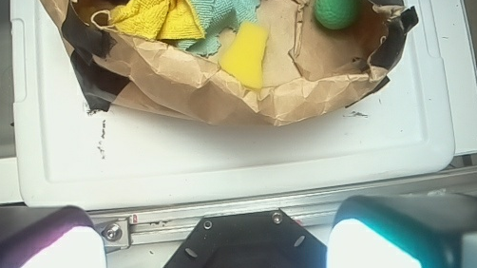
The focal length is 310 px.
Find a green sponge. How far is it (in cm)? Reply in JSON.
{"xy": [338, 5], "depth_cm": 25.9}
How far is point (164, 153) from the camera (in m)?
0.293
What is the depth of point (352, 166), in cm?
28.0
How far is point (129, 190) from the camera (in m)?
0.292
